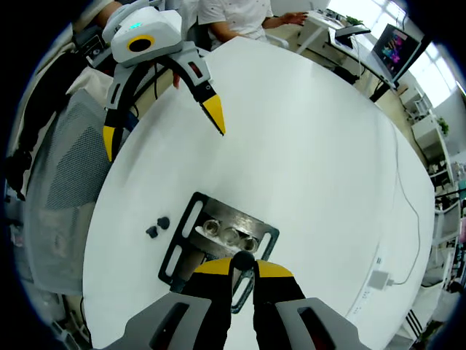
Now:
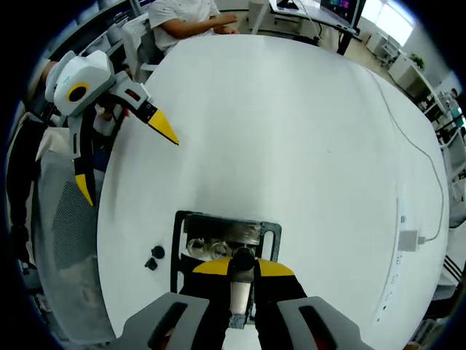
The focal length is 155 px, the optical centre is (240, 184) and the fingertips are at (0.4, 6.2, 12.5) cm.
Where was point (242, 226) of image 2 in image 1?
[252, 221]
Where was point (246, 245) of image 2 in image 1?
[252, 237]
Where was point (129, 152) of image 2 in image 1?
[163, 122]
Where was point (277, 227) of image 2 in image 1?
[276, 232]
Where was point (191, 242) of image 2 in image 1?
[208, 222]
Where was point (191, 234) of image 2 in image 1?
[208, 216]
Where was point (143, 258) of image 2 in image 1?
[146, 224]
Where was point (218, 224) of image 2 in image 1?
[231, 213]
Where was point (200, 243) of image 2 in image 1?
[216, 225]
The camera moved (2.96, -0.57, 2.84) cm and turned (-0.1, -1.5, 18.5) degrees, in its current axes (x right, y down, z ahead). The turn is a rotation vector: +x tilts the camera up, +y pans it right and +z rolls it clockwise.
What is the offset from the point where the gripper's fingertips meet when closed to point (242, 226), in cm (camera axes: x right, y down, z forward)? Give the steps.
In image 1: (252, 221)
Lens distortion: small
Corrected for the turn = (252, 221) rotated by (0.1, 1.5, -18.5) degrees = (267, 214)
Parallax in x = 267 - 242 = 25 px
Pixels from centre = 267 - 240 = 27 px
Depth = (focal length * move right - pixels from centre * move ahead) / parallax = (155 * 2.96 - 27 * 2.84) / 25 = (458.8 - 76.68) / 25 = 382.12 / 25 = 15.3 cm
Right of the camera = (x - centre x) * depth / focal length = (242 - 240) * 15.3 / 155 = 0.2 cm
Down from the camera = (y - centre y) * depth / focal length = (226 - 184) * 15.3 / 155 = 4.1 cm
Offset = (right, down, depth) - fingertips = (0.2, 4.1, 15.3) - (0.4, 6.2, 12.5) = (-0.2, -2.1, 2.8) cm
If I closed now, would that point be between the fingertips? no
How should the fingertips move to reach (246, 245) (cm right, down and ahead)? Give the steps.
In image 1: (252, 237)
Lens distortion: small
Corrected for the turn = (252, 237) rotated by (0.1, 1.5, -18.5) degrees = (272, 230)
Parallax in x = 272 - 246 = 26 px
Pixels from centre = 272 - 240 = 32 px
Depth = (focal length * move right - pixels from centre * move ahead) / parallax = (155 * 2.96 - 32 * 2.84) / 26 = (458.8 - 90.88) / 26 = 367.92 / 26 = 14.2 cm
Right of the camera ≈ 0.6 cm
Down from the camera ≈ 5.9 cm
Offset = (right, down, depth) - fingertips = (0.6, 5.9, 14.2) - (0.4, 6.2, 12.5) = (0.2, -0.3, 1.7) cm
If I closed now, would that point be between the fingertips? no
